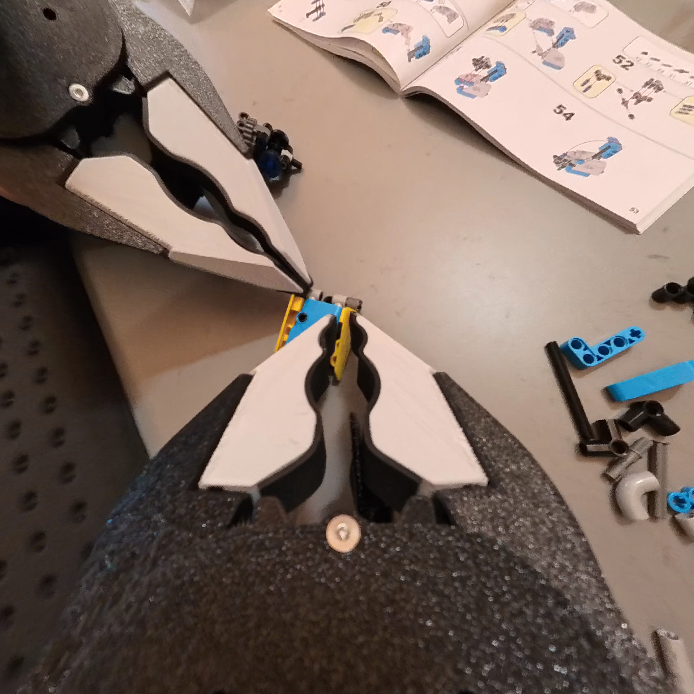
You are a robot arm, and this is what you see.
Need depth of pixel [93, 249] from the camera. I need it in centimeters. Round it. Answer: 22 centimeters or so.
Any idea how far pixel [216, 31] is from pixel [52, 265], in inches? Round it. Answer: 11 inches
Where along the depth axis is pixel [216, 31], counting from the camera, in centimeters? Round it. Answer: I'd say 29 centimeters.
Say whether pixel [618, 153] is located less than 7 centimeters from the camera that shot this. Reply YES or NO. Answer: NO
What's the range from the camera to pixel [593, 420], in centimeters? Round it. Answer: Somewhere near 14 centimeters.
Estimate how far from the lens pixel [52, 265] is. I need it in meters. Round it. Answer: The depth is 0.21 meters.
